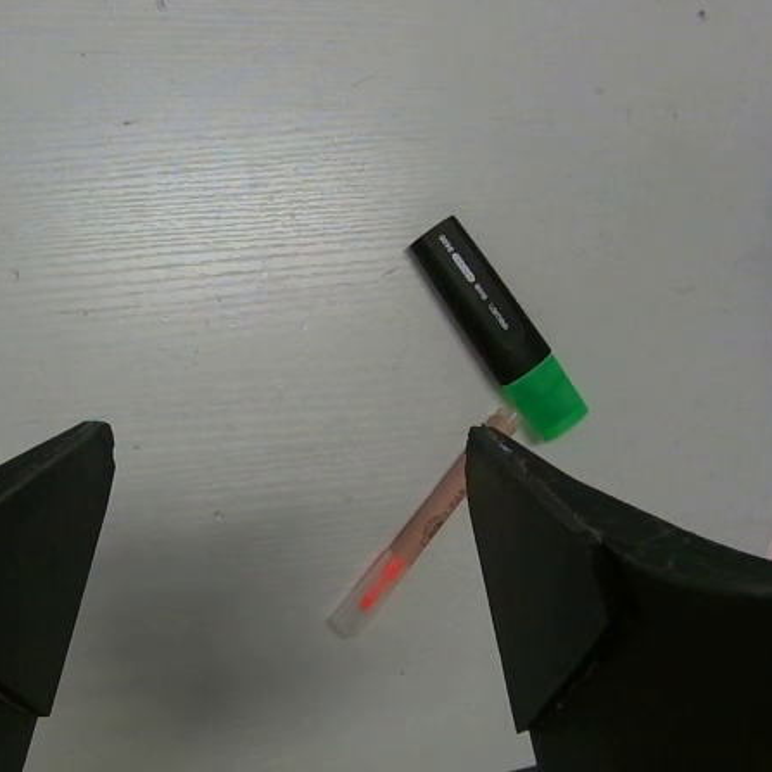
I want to know the distance between the gripper fingertips and the highlighter at x=524, y=367. Measure in m.
0.168 m.
